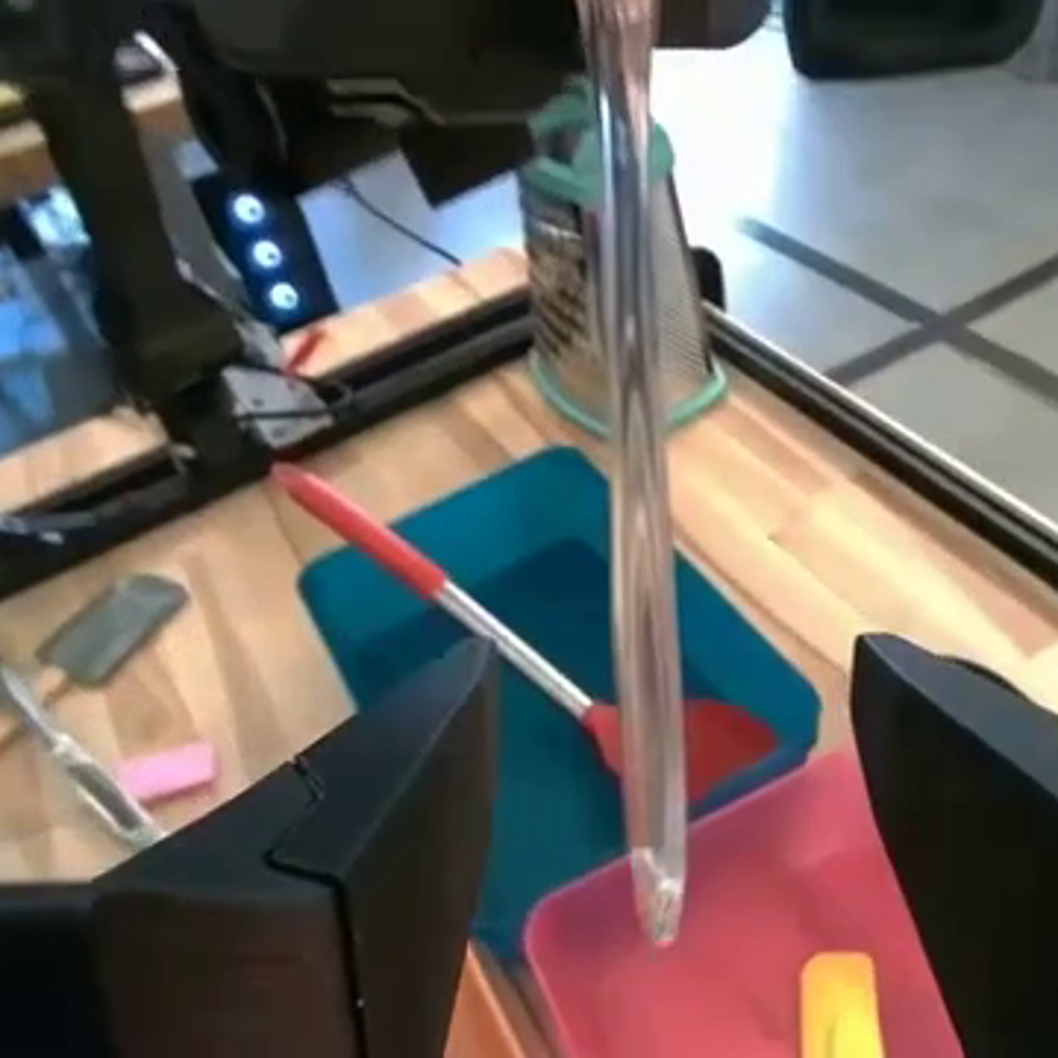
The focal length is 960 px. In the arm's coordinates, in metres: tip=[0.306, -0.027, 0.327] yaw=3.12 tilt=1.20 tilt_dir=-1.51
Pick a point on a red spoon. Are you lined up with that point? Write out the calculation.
Red spoon: at (730, 736)
Going straight down, the gripper lands: below the image
Error right in the image ≈ -0.010 m
Error up in the image ≈ 0.211 m
Image right, in the arm's axes = (cos(yaw), sin(yaw)) = (cos(3.12), sin(3.12)) = (-1.000, 0.022)
Image up, in the arm's axes = (-sin(yaw), cos(yaw)) = (-0.022, -1.000)
Move = error right · image right + error up · image up = -0.010 · (-1.000, 0.022) + 0.211 · (-0.022, -1.000) = (0.005, -0.211) m
Target = tip + move = (0.306, -0.027) + (0.005, -0.211) = (0.311, -0.238) m
Distance to move = √(0.005² + (-0.211)²) = 0.211 m
Lined up (within 0.02 m)? 0.211 ≥ 0.02, so no
